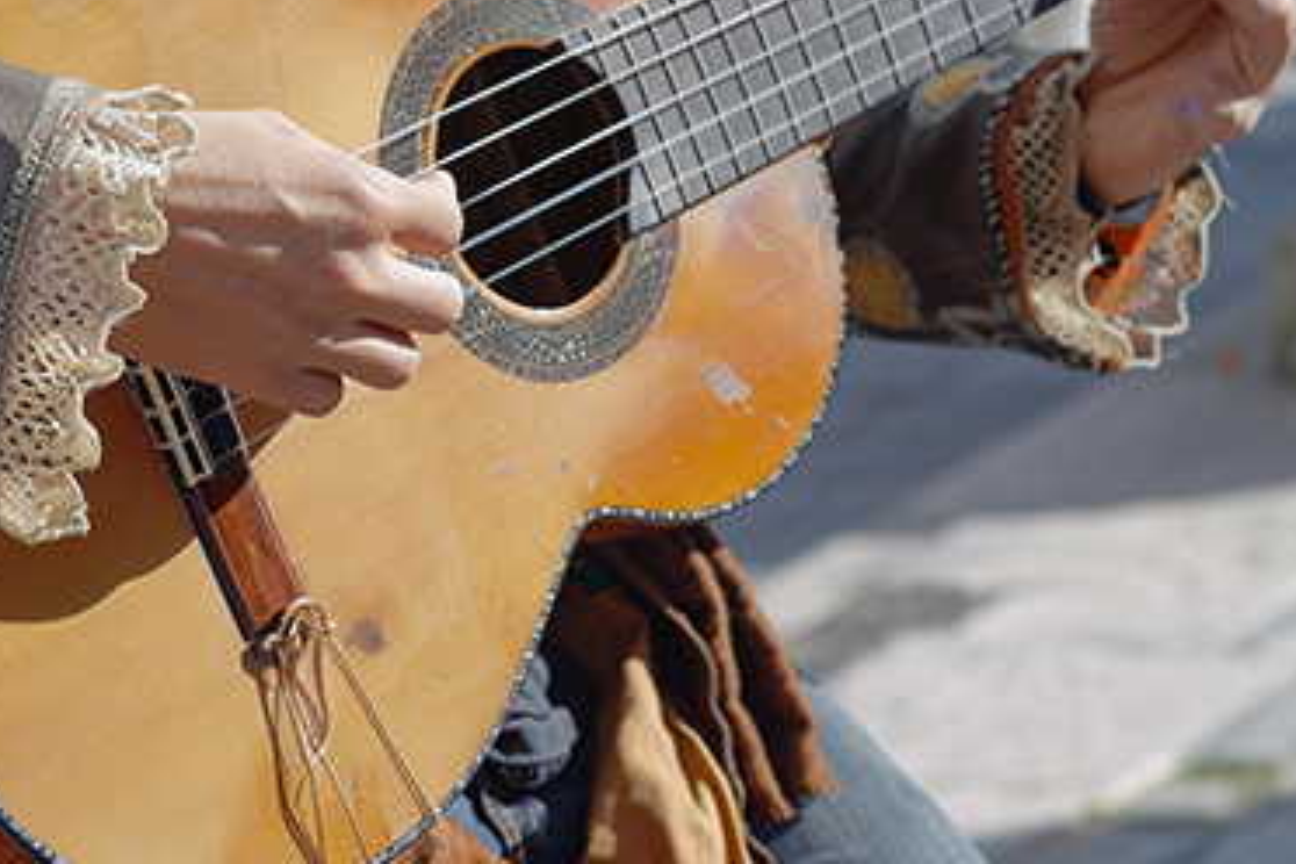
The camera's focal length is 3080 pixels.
<question>Less than 3 m from the camera: is that where the lace cuff located at (78, 308) is?
A) No
B) Yes</question>
<answer>B) Yes</answer>
<question>Along the viewing direction, how far away is the spot at pixel (789, 81)?
A) 0.85 m
B) 1.61 m</question>
<answer>B) 1.61 m</answer>
<question>How far off is the spot at pixel (660, 374) from whoever took this picture?
A) 1.03 m
B) 0.44 m
C) 1.57 m
D) 0.67 m</question>
<answer>C) 1.57 m</answer>
<question>Say the depth of the spot at pixel (1165, 92).
A) 2.95 m
B) 0.96 m
C) 0.55 m
D) 1.68 m</question>
<answer>D) 1.68 m</answer>
